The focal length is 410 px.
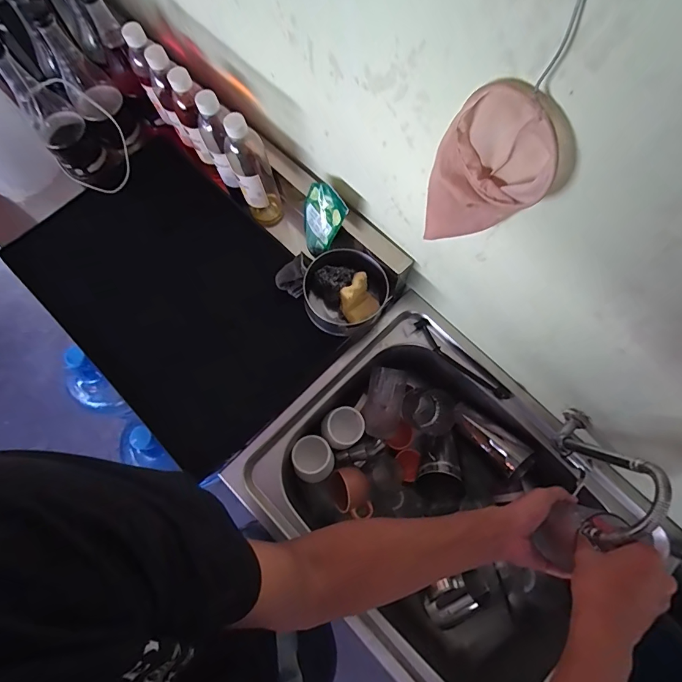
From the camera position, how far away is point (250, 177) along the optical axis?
66.4 cm

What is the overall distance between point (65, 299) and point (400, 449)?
2.324 ft

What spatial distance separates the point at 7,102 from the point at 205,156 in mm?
323

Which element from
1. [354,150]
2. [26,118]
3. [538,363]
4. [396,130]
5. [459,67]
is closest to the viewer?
[459,67]

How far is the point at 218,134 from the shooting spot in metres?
0.631

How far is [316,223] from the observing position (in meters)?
0.715

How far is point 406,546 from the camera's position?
44.0cm

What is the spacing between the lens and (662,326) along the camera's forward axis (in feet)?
1.321

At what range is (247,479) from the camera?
0.696m

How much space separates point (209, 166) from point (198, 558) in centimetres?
70.2

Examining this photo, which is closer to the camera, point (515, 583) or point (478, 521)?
point (478, 521)

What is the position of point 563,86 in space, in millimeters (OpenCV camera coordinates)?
(168, -192, 309)

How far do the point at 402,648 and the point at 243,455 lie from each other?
39.3 cm

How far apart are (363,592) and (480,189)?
0.421 metres

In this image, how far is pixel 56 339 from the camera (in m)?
1.608

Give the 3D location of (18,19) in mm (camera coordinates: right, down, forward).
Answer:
(-504, -503, 639)

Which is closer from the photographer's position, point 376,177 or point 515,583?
point 376,177

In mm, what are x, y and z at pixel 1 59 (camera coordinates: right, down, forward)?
(-503, -417, 606)

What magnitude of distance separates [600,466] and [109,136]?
1.060 metres

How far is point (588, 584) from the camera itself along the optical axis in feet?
1.327

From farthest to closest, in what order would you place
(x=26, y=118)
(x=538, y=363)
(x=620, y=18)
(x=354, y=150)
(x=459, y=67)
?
1. (x=26, y=118)
2. (x=538, y=363)
3. (x=354, y=150)
4. (x=459, y=67)
5. (x=620, y=18)

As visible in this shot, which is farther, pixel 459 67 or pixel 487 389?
pixel 487 389

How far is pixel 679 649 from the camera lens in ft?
2.244
